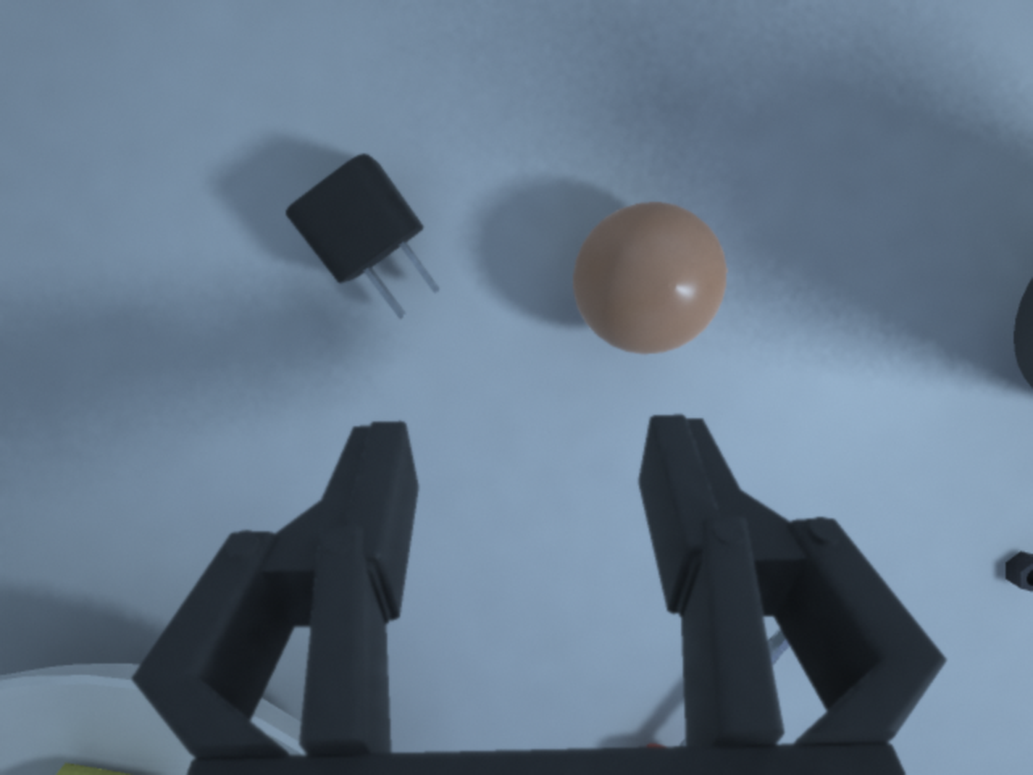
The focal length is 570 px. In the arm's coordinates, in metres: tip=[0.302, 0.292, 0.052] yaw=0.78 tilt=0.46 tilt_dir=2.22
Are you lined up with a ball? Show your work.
Ball: pixel (649, 278)
Spot straight below the gripper: (508, 371)
Gap right in the picture ≈ 0.034 m
Gap up in the picture ≈ 0.032 m
Picture right, in the arm's axes = (cos(yaw), sin(yaw)) = (cos(0.78), sin(0.78)) = (0.711, 0.703)
Picture up, in the arm's axes = (-sin(yaw), cos(yaw)) = (-0.703, 0.711)
Move = gap right × picture right + gap up × picture up = 0.034 × (0.711, 0.703) + 0.032 × (-0.703, 0.711) = (0.002, 0.047) m
Goal = tip + move = (0.302, 0.292) + (0.002, 0.047) = (0.304, 0.339) m
Distance to move = √(0.002² + 0.047²) = 0.047 m
Lined up (within 0.02 m)? 0.047 ≥ 0.02, so no
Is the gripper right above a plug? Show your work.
Plug: pixel (359, 223)
Spot straight below the gripper: (508, 371)
Gap right in the picture ≈ -0.039 m
Gap up in the picture ≈ 0.047 m
Picture right, in the arm's axes = (cos(yaw), sin(yaw)) = (cos(0.78), sin(0.78)) = (0.711, 0.703)
Picture up, in the arm's axes = (-sin(yaw), cos(yaw)) = (-0.703, 0.711)
Move = gap right × picture right + gap up × picture up = -0.039 × (0.711, 0.703) + 0.047 × (-0.703, 0.711) = (-0.061, 0.006) m
Goal = tip + move = (0.302, 0.292) + (-0.061, 0.006) = (0.241, 0.298) m
Distance to move = √((-0.061)² + 0.006²) = 0.061 m
Lined up (within 0.02 m)? 0.061 ≥ 0.02, so no
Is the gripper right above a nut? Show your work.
Nut: pixel (1020, 570)
Spot straight below the gripper: (508, 371)
Gap right in the picture ≈ 0.192 m
Gap up in the picture ≈ -0.085 m
Picture right, in the arm's axes = (cos(yaw), sin(yaw)) = (cos(0.78), sin(0.78)) = (0.711, 0.703)
Picture up, in the arm's axes = (-sin(yaw), cos(yaw)) = (-0.703, 0.711)
Move = gap right × picture right + gap up × picture up = 0.192 × (0.711, 0.703) + (-0.085) × (-0.703, 0.711) = (0.196, 0.075) m
Goal = tip + move = (0.302, 0.292) + (0.196, 0.075) = (0.498, 0.367) m
Distance to move = √(0.196² + 0.075²) = 0.210 m
Lined up (within 0.02 m)? 0.210 ≥ 0.02, so no
